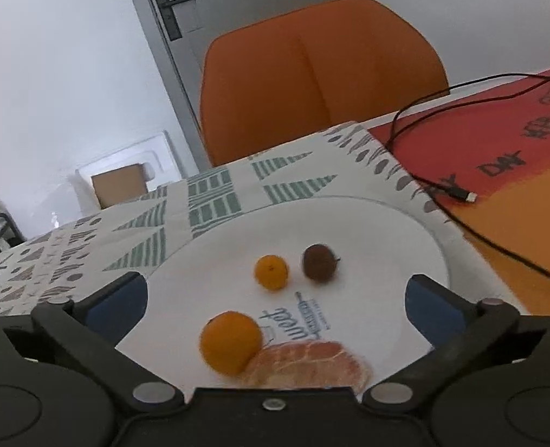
> Give me the range from the camera to the surface at (231, 23). Measure in m. Round it.
1.5 m
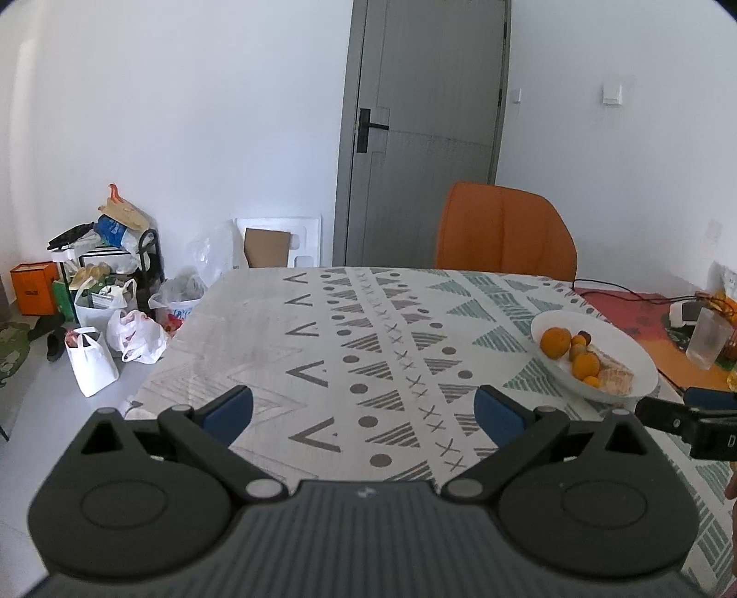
> Give me the range from the camera to the surface at (210, 423). Measure in m. Round it.
0.1 m
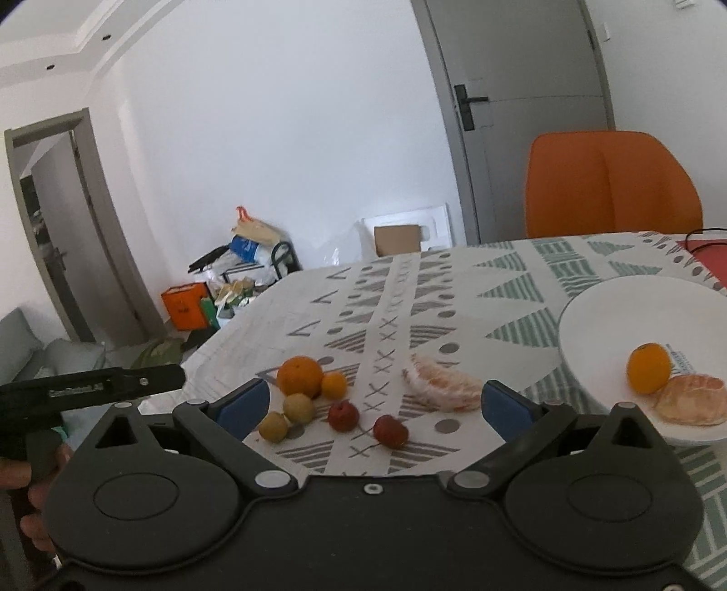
> Give me the range from the camera to the surface at (495, 275). Measure in m. Round it.
0.4 m
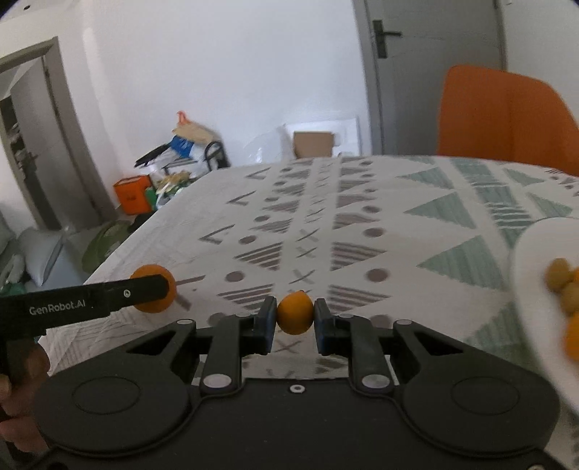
> Give me the range from the camera to the surface at (87, 177). Measure in m. Round it.
2.0 m
